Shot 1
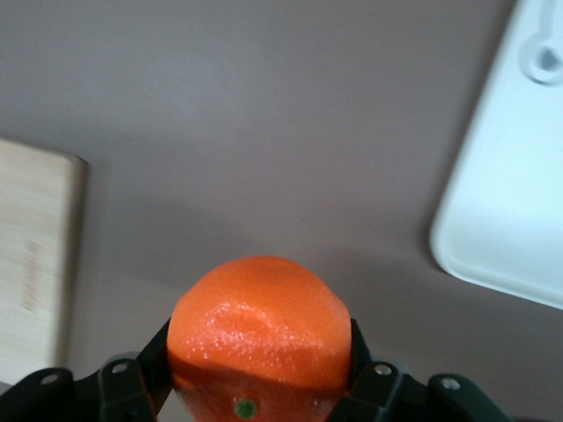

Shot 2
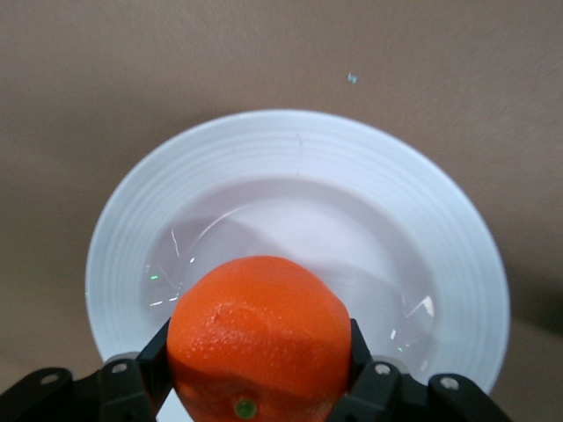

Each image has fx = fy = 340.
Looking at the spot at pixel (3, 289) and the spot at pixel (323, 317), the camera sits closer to the spot at pixel (323, 317).
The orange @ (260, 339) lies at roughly 4.4in from the camera.
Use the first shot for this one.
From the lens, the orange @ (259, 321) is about 4.6in away.
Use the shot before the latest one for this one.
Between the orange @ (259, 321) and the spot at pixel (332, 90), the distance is 8.1in.
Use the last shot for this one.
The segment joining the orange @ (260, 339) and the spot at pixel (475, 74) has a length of 6.1in.
